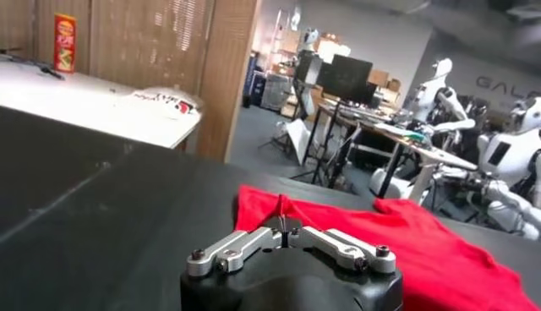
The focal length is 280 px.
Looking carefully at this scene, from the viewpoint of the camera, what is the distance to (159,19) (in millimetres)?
1216

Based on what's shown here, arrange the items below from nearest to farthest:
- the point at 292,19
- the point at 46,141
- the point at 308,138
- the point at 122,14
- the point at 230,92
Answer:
the point at 46,141, the point at 230,92, the point at 122,14, the point at 308,138, the point at 292,19

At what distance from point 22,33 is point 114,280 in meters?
1.633

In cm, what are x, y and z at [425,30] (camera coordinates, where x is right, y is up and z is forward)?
(358.2, 291.9, 636.8)

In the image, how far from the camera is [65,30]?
3.363ft

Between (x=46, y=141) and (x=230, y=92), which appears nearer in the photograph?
(x=46, y=141)

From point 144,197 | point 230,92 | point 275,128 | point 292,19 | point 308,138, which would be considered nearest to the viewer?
point 144,197

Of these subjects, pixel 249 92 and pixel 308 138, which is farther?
pixel 249 92

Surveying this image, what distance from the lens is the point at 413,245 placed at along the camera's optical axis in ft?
1.615

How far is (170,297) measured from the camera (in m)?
0.274

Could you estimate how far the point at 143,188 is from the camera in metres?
0.444

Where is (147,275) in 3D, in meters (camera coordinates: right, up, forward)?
(-0.130, -0.125, 0.290)

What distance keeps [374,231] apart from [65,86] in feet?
3.317

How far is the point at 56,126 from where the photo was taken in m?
0.576

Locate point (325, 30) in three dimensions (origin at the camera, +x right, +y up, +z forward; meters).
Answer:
(1.320, 3.002, 6.628)

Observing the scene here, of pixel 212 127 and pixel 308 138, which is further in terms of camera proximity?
pixel 308 138

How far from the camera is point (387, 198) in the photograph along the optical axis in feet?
9.216

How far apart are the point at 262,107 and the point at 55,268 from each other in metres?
6.258

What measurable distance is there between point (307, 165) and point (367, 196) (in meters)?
0.800

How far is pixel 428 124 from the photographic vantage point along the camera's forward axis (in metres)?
2.633

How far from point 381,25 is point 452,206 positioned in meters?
4.852

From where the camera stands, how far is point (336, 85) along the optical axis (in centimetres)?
224.4

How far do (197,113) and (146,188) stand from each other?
0.625m
